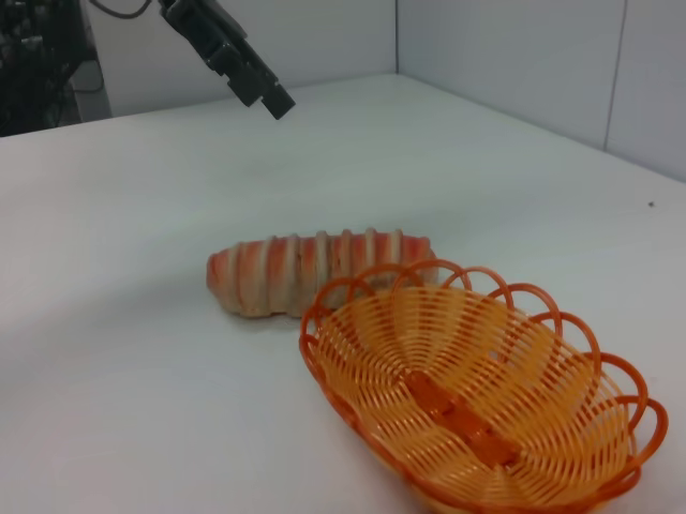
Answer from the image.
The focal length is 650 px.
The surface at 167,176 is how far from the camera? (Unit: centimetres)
64.7 centimetres.
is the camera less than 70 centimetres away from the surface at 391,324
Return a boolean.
True
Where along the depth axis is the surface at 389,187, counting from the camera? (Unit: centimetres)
That's 58.8 centimetres.
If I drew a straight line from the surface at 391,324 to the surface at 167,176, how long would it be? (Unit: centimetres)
That's roughly 37.0 centimetres.
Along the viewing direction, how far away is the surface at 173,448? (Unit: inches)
About 12.4 inches from the camera.
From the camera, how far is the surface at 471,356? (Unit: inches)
The surface at 471,356 sits about 13.6 inches away.
